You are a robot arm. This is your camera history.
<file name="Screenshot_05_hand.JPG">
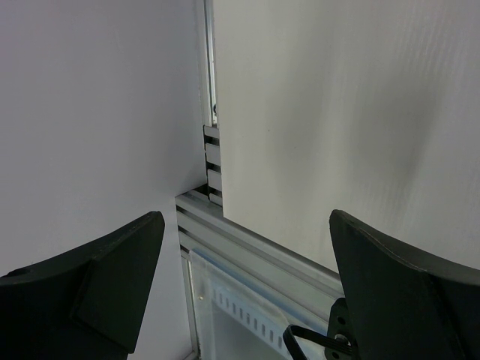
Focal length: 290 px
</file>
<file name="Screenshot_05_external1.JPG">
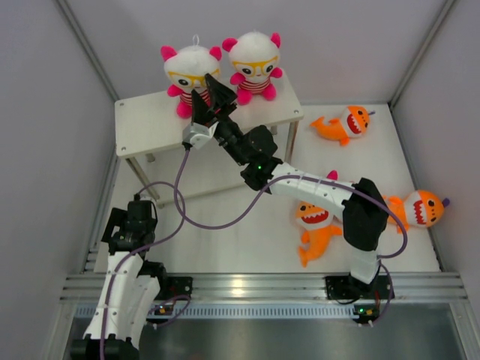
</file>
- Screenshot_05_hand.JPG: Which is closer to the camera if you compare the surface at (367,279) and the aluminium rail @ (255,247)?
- the surface at (367,279)
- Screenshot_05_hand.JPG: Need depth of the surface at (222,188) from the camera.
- 11.3 inches
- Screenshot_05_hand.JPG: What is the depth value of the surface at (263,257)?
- 11.0 inches
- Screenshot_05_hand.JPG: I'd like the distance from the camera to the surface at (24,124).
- 8.8 inches
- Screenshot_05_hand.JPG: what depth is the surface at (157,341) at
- 15.8 inches
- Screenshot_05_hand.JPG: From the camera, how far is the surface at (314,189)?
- 8.4 inches
